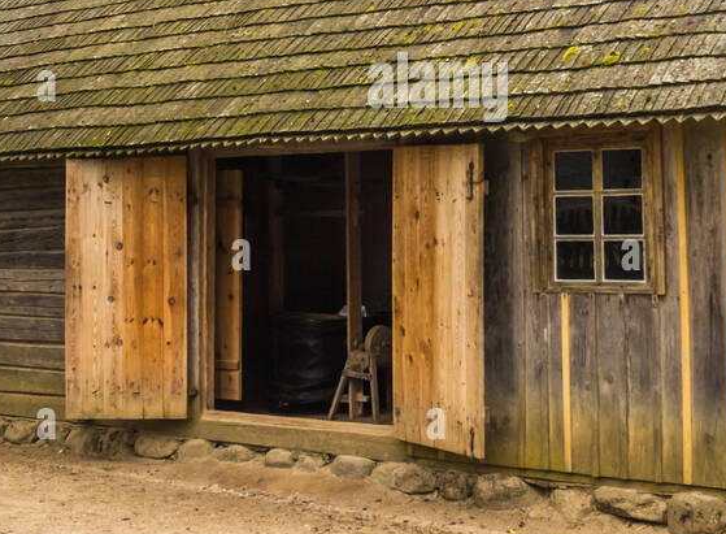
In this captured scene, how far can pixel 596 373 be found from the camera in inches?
321

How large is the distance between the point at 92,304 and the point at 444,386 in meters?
3.34

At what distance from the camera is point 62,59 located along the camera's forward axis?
11.8 meters

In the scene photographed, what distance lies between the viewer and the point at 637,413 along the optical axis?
7994 mm

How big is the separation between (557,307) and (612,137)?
1165mm

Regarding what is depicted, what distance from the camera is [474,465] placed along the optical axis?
8806 millimetres

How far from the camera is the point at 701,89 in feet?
23.5

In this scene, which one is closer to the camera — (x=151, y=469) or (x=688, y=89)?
(x=688, y=89)

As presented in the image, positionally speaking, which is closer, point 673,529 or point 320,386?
point 673,529

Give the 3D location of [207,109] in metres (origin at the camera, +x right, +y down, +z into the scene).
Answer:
(-1.19, -1.20, 9.74)

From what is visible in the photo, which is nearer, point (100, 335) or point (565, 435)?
point (565, 435)

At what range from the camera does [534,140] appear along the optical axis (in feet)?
27.3

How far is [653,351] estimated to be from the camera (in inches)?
312

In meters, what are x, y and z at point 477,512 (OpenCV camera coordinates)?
(0.76, 1.62, 8.57)

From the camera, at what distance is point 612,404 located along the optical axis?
8092mm

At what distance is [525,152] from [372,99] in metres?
1.16

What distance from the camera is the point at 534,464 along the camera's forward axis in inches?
333

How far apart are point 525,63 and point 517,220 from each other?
1.05 m

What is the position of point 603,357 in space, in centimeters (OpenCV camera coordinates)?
(153, 58, 811)

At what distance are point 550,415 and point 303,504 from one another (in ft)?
6.34

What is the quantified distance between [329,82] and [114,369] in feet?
10.0
